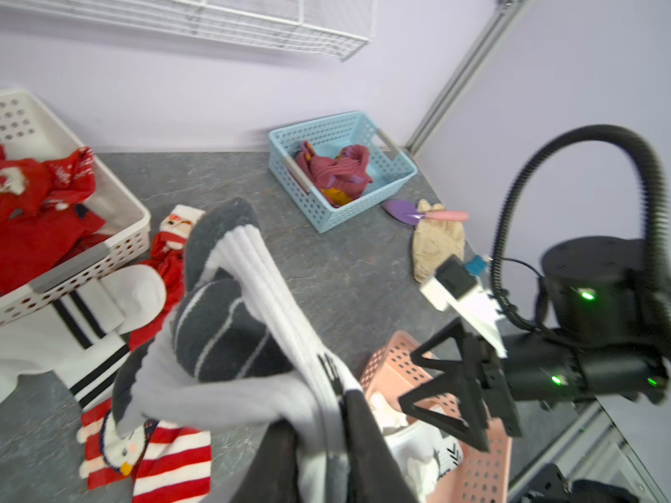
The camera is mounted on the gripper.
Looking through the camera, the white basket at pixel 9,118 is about 39 centimetres away.
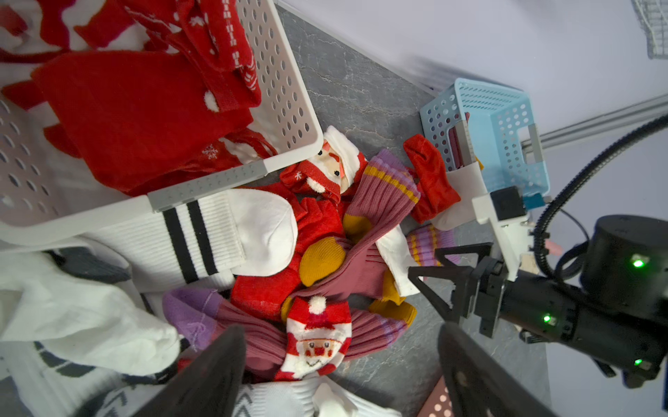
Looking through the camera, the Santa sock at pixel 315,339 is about 24 centimetres away.
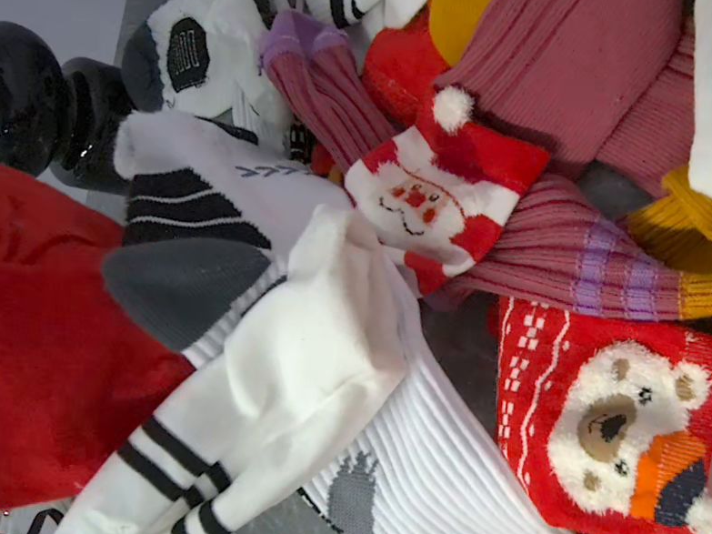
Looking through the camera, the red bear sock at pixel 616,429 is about 20 centimetres away.
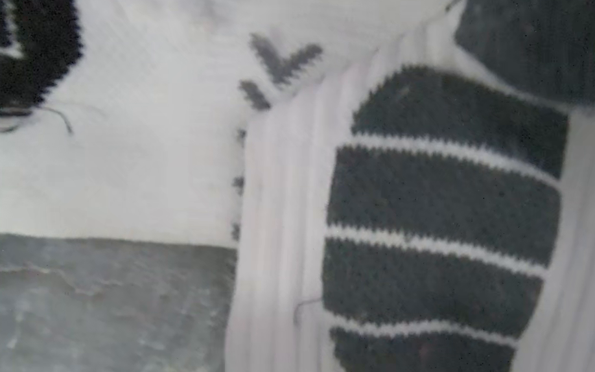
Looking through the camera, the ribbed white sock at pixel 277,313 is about 8 centimetres away.
